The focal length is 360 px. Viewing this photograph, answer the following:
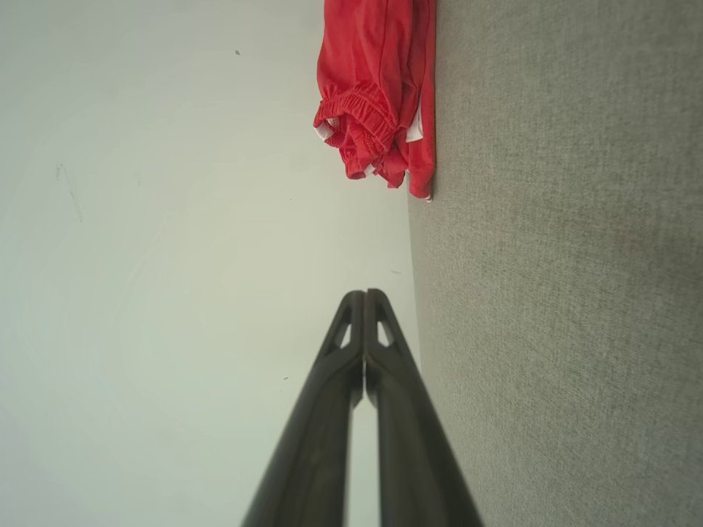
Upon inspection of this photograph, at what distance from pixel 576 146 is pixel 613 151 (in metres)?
0.018

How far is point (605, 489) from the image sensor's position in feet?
0.410

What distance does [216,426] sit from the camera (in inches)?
27.72

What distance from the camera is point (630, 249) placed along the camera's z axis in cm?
11.0

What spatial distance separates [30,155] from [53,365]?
349mm

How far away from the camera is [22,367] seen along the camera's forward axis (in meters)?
0.637

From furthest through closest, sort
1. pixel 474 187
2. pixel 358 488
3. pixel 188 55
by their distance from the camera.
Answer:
pixel 358 488
pixel 188 55
pixel 474 187

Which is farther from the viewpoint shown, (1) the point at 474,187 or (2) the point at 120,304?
(2) the point at 120,304

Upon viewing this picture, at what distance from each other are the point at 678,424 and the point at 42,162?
2.527ft

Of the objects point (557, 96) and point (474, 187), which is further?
point (474, 187)

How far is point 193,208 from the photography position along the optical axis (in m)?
0.587

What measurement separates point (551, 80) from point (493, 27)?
0.198ft

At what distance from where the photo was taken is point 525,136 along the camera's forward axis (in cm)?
16.3

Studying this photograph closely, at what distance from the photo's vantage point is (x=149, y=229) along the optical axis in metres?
0.597

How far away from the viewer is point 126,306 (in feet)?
2.081

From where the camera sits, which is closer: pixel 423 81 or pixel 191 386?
pixel 423 81

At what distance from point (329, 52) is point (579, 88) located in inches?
9.92

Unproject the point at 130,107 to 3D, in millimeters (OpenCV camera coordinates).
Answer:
(-316, -224, 553)

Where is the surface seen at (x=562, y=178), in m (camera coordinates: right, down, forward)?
(0.084, -0.034, 0.140)

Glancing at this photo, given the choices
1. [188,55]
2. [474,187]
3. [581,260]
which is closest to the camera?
[581,260]

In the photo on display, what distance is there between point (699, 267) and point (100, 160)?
2.268 ft

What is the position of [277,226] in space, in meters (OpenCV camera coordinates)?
(-0.117, -0.059, 0.600)

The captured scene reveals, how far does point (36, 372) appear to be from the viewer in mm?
641
